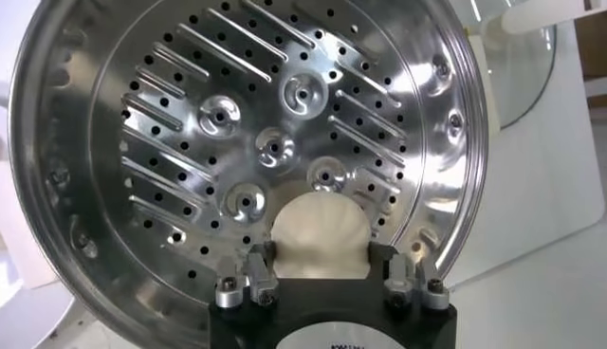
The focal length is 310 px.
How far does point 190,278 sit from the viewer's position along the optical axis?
0.257m

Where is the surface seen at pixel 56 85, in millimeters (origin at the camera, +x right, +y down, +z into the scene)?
(-150, -54, 184)

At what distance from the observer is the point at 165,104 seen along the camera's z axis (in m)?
0.245

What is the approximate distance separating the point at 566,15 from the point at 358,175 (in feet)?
1.263

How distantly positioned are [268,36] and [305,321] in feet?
0.719

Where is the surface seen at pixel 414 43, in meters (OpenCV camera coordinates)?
(0.089, -0.109, 0.254)

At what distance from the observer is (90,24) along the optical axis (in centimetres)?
19.1

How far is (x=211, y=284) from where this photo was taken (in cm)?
26.2

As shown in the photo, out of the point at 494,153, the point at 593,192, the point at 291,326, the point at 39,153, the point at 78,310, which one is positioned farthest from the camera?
the point at 593,192

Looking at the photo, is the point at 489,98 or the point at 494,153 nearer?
the point at 489,98

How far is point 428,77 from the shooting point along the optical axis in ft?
0.860

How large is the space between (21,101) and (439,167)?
0.953 ft

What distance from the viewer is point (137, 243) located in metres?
0.243

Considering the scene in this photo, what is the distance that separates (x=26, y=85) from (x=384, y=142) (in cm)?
25.4

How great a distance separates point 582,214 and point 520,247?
0.481 ft

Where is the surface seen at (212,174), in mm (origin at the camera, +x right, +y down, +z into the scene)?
(-78, -1, 256)

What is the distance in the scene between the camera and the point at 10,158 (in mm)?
164

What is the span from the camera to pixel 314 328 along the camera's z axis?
0.124m

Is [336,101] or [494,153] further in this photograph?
[494,153]

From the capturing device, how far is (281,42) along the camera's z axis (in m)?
0.259

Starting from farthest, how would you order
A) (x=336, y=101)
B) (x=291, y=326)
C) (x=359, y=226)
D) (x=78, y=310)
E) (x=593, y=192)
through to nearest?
(x=593, y=192)
(x=78, y=310)
(x=336, y=101)
(x=359, y=226)
(x=291, y=326)

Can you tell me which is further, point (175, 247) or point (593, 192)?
point (593, 192)

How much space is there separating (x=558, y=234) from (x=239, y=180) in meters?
0.576
